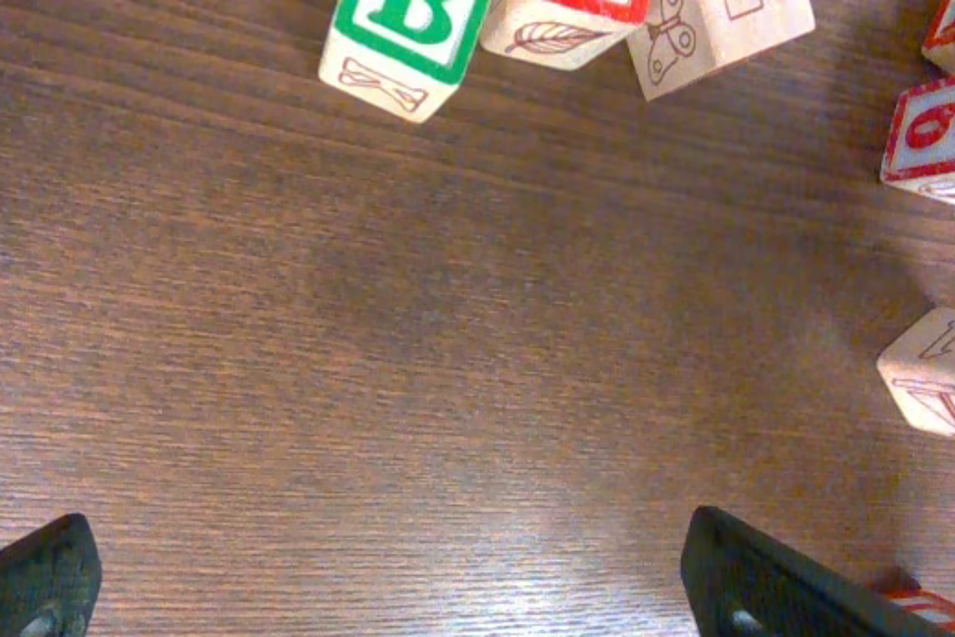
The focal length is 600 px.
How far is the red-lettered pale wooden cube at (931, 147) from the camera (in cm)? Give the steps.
True size ≈ 3.4 cm
Endpoints: (931, 83), (931, 197)
Apparent size = 197 − 83 = 114 px
Depth = focal length × true size / apparent size = 600 × 3.4 / 114 = 17.9 cm
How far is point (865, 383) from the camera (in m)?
0.195
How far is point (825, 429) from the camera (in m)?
0.193
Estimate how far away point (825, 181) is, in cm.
18.5
